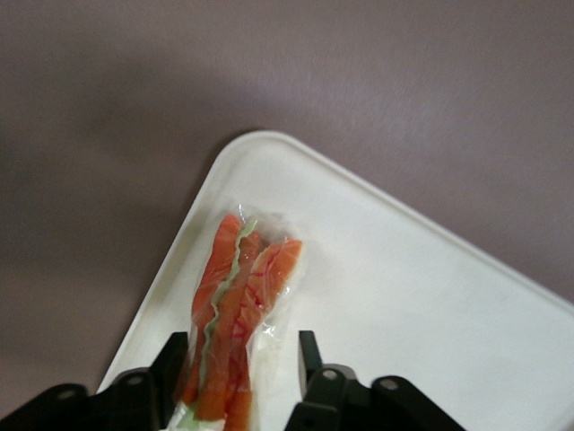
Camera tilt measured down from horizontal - 72 deg
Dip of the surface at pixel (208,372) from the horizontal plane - 61 deg
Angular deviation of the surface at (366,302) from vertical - 90 deg
